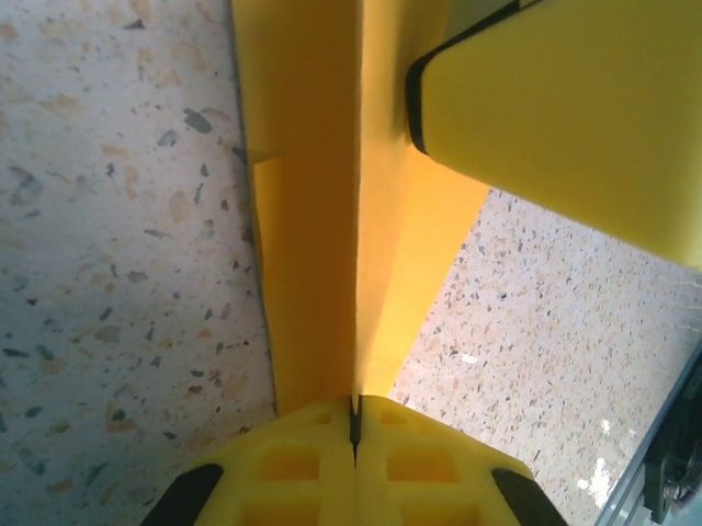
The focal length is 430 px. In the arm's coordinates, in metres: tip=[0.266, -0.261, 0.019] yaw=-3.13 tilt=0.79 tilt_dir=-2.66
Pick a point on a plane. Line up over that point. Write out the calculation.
Plane: at (313, 219)
Going straight down, the gripper lands at: (328, 403)
Offset right in the image: about -0.011 m
Offset up in the image: about 0.043 m
Image right, in the arm's axes = (cos(yaw), sin(yaw)) = (cos(-3.13), sin(-3.13)) = (-1.000, -0.012)
Image up, in the arm's axes = (-sin(yaw), cos(yaw)) = (0.012, -1.000)
Move = offset right * image right + offset up * image up = -0.011 * (-1.000, -0.012) + 0.043 * (0.012, -1.000) = (0.012, -0.043) m
New position = tip + move = (0.266, -0.261) + (0.012, -0.043) = (0.278, -0.304) m
Distance to move = sqrt(0.012^2 + (-0.043)^2) = 0.045 m
Lined up already (within 0.02 m)? 0.045 >= 0.02, so no
